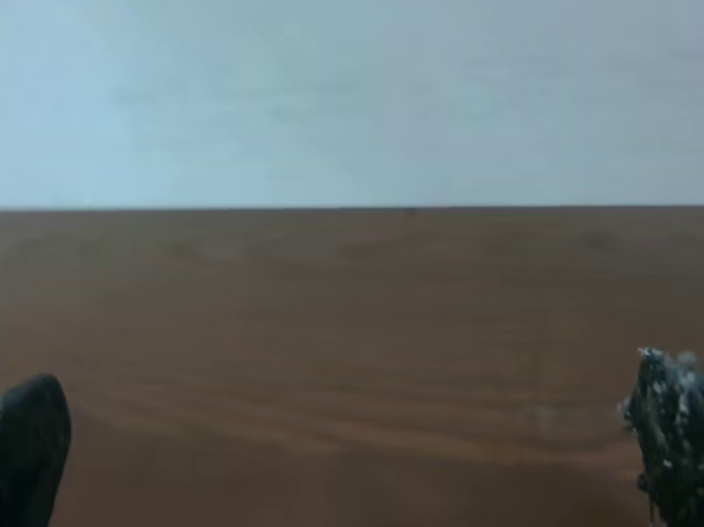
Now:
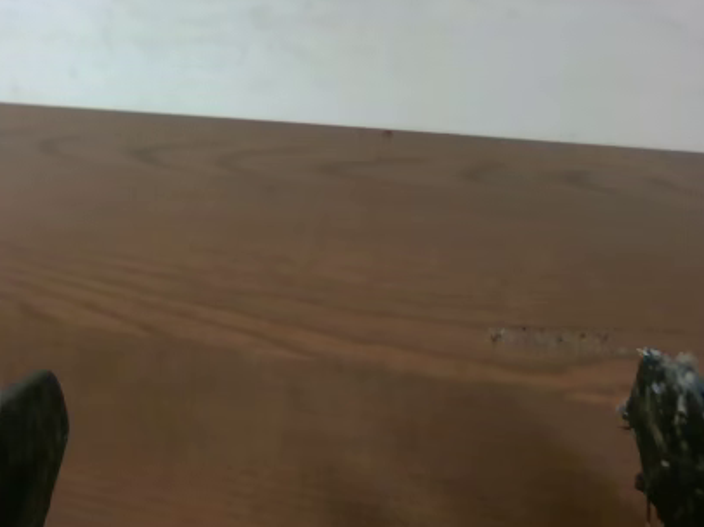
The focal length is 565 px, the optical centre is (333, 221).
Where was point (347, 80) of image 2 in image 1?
[367, 164]
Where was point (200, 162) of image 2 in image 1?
[232, 253]
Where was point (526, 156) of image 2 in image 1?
[549, 224]
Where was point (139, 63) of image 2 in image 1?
[172, 163]
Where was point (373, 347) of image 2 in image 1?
[407, 432]
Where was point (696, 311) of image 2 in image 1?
out of view
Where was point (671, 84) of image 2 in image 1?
[686, 141]
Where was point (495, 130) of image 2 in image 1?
[516, 200]
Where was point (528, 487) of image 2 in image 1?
out of view
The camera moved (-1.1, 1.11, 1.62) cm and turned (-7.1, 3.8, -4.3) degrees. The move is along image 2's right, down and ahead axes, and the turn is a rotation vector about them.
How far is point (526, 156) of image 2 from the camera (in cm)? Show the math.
Match in image 1: (549, 224)
Lens distortion: small
Without the rotation = (549, 224) rotated by (7.1, -3.8, 4.3) degrees = (510, 169)
Disparity in x = 510 - 526 = -16 px
Pixels from centre = 510 - 333 = 177 px
Depth = (focal length * move right - pixels from centre * move ahead) / disparity = (565 * (-1.1) - 177 * 1.62) / (-16) = (-621.5 - 286.74) / (-16) = -908.24 / (-16) = 56.8 cm
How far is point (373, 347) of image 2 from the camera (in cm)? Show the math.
Match in image 1: (407, 432)
Lens distortion: small
Without the rotation = (407, 432) rotated by (7.1, -3.8, 4.3) degrees = (354, 358)
Disparity in x = 354 - 373 = -19 px
Pixels from centre = 354 - 333 = 21 px
Depth = (focal length * move right - pixels from centre * move ahead) / disparity = (565 * (-1.1) - 21 * 1.62) / (-19) = (-621.5 - 34.02) / (-19) = -655.52 / (-19) = 34.5 cm
